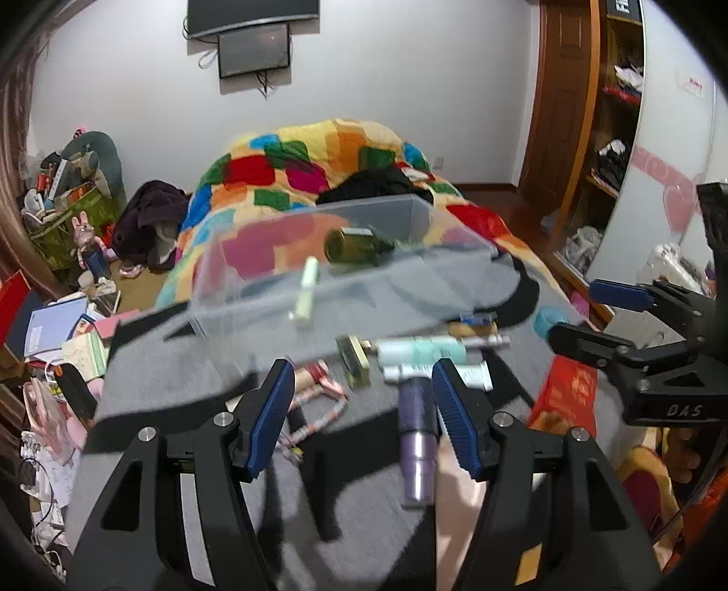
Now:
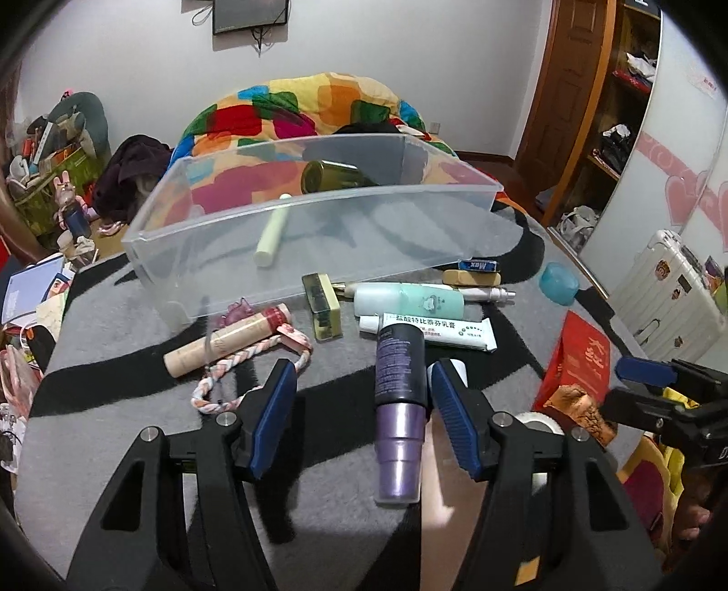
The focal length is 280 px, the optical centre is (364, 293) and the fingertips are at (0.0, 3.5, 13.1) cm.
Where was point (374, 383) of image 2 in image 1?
[397, 420]
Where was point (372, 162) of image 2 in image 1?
[384, 224]
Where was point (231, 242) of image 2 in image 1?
[269, 304]
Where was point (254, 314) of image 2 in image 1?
[299, 369]
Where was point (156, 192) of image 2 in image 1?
[199, 260]
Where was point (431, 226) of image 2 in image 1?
[438, 281]
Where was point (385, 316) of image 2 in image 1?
[402, 366]
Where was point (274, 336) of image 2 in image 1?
[316, 386]
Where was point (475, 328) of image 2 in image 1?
[475, 372]
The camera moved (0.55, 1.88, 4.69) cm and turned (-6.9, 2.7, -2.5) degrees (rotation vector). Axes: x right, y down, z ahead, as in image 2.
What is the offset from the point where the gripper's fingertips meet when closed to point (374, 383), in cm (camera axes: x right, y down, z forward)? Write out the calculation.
Same point in image 1: (397, 420)
Lens distortion: small
Corrected for the turn = (397, 420) rotated by (6.9, -2.7, 2.5) degrees = (378, 382)
Parallax in x = 378 − 374 = 4 px, too small to triangulate
Depth ≈ 14.6 cm
Right of the camera ≈ 0.5 cm
Down from the camera ≈ 4.9 cm
From the fingertips = (right, down, depth) − fingertips = (0.5, 4.9, 14.6) − (0.0, 3.5, 13.1) = (0.5, 1.4, 1.5) cm
Would closing now pinch that exact spot? maybe
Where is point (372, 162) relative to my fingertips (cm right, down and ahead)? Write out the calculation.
Same point in image 1: (384, 224)
Lens distortion: too large to triangulate
Depth ≈ 29.5 cm
Right of the camera ≈ 0.9 cm
Down from the camera ≈ -14.9 cm
From the fingertips = (right, down, depth) − fingertips = (0.9, -14.9, 29.5) − (0.0, 3.5, 13.1) = (0.9, -18.4, 16.4) cm
Would closing now pinch that exact spot? no
